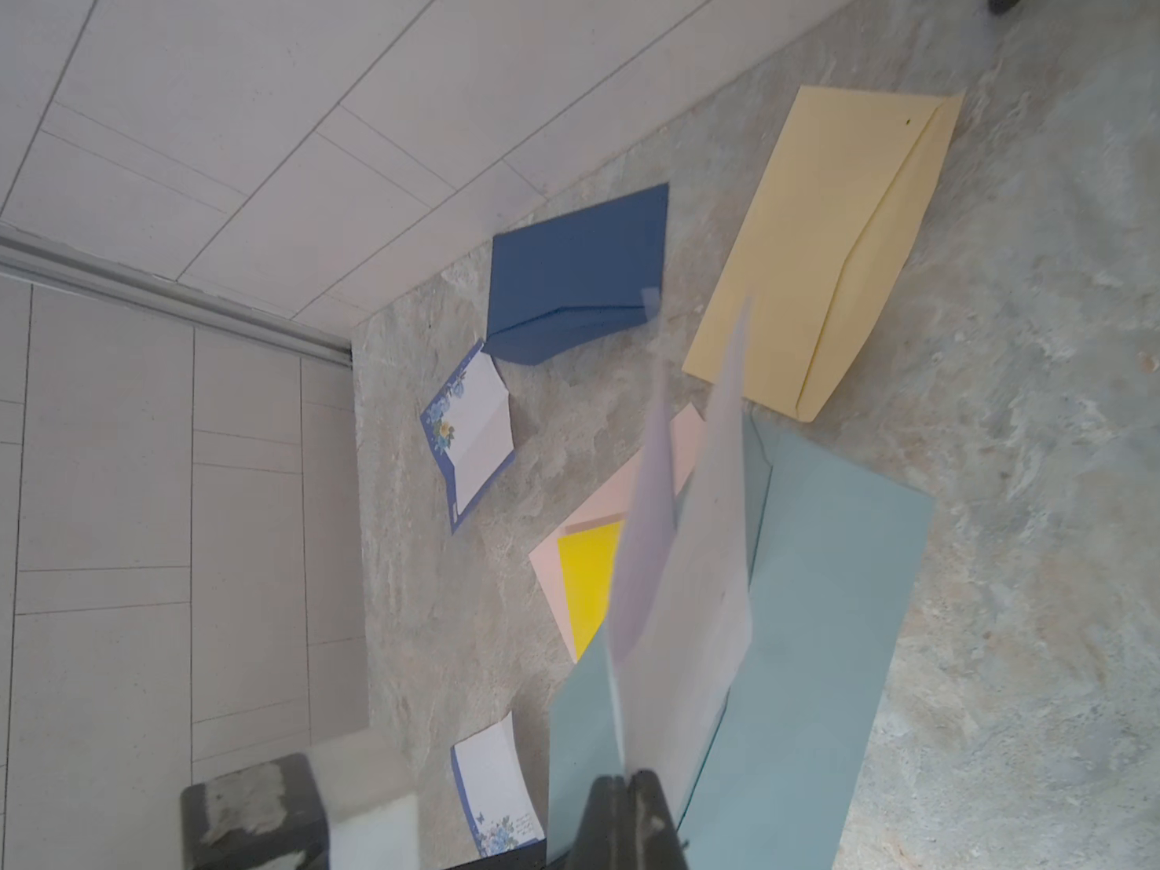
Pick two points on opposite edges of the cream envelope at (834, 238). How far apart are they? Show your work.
True size ≈ 13.0 cm
Edges: (750, 203), (901, 266)
Apparent size = √((901 - 750)² + (266 - 203)²) = 164 px
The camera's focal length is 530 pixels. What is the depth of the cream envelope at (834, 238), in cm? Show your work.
Distance = focal length × true size / apparent size = 530 × 13.0 / 164 = 42.0 cm
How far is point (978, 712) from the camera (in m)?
0.334
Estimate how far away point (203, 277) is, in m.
0.607
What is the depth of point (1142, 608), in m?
0.296
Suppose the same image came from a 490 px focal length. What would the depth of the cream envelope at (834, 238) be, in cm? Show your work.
Distance = focal length × true size / apparent size = 490 × 13.0 / 164 = 38.8 cm
